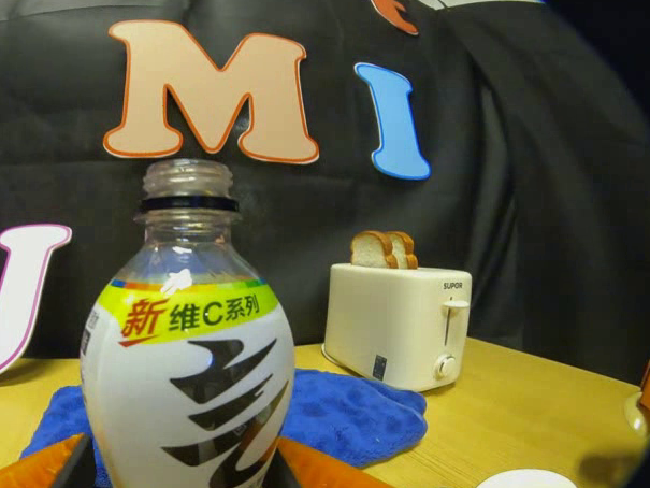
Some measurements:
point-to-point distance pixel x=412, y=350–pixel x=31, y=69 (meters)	0.817
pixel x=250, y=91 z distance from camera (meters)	0.589
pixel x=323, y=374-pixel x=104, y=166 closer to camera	pixel x=323, y=374
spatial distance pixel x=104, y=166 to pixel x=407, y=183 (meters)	0.620
